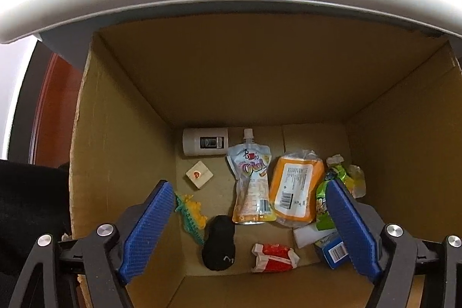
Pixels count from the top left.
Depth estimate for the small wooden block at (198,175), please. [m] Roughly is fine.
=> Roughly 0.39 m.
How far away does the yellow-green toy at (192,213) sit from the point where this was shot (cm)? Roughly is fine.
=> 37 cm, roughly.
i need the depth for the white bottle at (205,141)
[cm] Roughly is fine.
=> Its depth is about 39 cm.
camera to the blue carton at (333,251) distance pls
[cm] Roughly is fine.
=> The depth is 34 cm.
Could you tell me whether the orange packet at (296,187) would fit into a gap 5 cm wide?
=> No
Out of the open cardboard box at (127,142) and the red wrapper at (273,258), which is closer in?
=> That's the open cardboard box.
